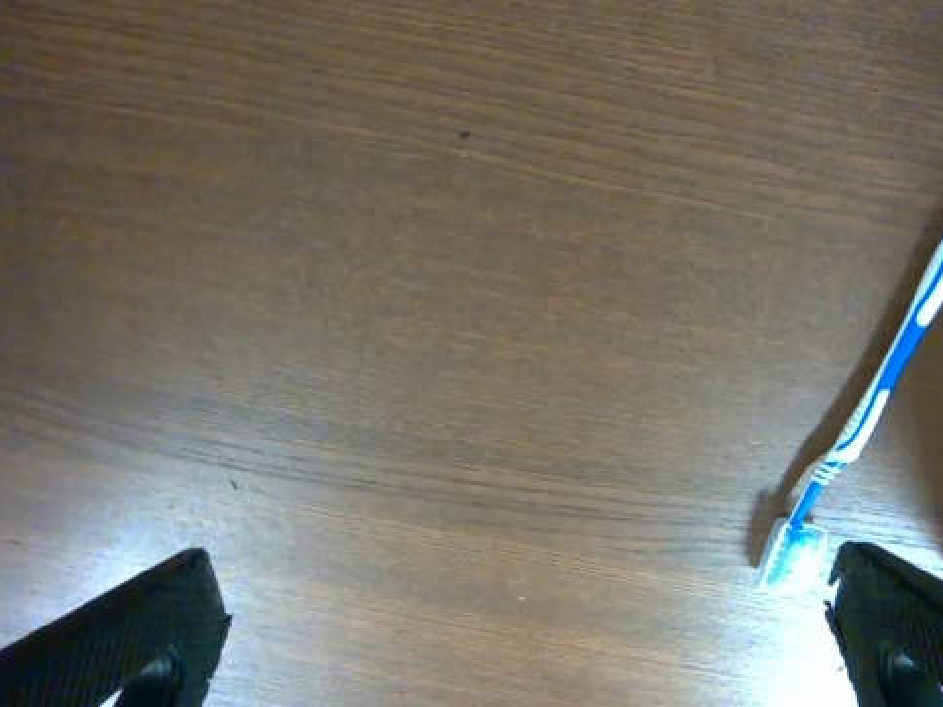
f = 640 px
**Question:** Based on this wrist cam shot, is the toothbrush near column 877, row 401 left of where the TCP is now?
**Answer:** no

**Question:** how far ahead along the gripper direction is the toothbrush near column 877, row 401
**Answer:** Estimated 175 millimetres.

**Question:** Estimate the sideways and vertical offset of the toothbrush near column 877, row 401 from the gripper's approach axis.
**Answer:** Move the gripper 153 millimetres right and 71 millimetres down.

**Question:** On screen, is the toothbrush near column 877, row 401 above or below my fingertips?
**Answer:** The toothbrush near column 877, row 401 appears above the fingertips in the photo.

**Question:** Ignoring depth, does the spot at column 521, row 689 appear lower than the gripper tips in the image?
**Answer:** Yes.

